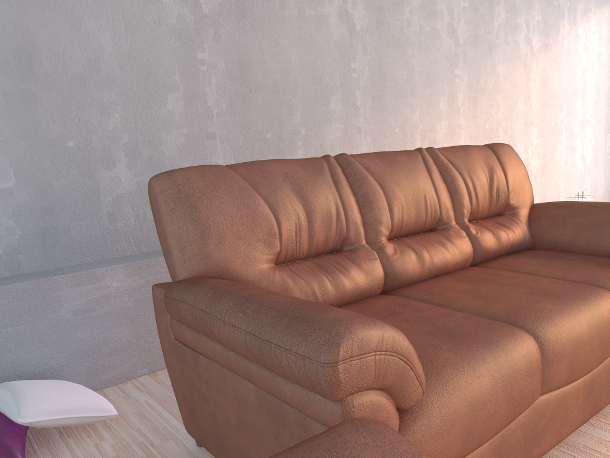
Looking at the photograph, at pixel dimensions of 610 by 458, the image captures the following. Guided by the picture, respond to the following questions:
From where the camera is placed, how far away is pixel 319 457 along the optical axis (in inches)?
25.9

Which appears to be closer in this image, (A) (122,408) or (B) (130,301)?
(A) (122,408)

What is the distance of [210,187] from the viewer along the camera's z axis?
1680 mm

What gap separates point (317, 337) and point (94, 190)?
1.71m

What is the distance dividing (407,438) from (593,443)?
0.94 m

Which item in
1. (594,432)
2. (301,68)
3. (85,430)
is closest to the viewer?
(594,432)

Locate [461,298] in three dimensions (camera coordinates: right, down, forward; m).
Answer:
(0.54, 0.24, 1.83)

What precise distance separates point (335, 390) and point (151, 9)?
2130mm

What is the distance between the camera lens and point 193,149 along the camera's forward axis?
2.67m

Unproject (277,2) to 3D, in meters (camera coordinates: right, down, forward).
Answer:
(-0.15, -1.24, 2.90)

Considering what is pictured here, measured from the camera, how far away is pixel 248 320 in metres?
1.21

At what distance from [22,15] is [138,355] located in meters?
1.52

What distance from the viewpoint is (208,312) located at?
1.35 m

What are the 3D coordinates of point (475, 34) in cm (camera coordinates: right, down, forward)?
(129, -148, 401)

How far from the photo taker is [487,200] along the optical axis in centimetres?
251

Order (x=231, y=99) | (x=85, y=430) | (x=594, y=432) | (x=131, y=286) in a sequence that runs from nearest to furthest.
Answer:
(x=594, y=432), (x=85, y=430), (x=131, y=286), (x=231, y=99)

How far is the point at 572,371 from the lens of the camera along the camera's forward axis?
5.25 feet

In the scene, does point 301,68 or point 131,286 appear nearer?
point 131,286

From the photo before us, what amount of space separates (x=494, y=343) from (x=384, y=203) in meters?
0.78

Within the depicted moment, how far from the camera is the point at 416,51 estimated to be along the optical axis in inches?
143

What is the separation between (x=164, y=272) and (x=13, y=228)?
65 cm

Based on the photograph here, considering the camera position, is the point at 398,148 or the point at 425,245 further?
the point at 398,148

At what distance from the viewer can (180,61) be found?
2588 mm
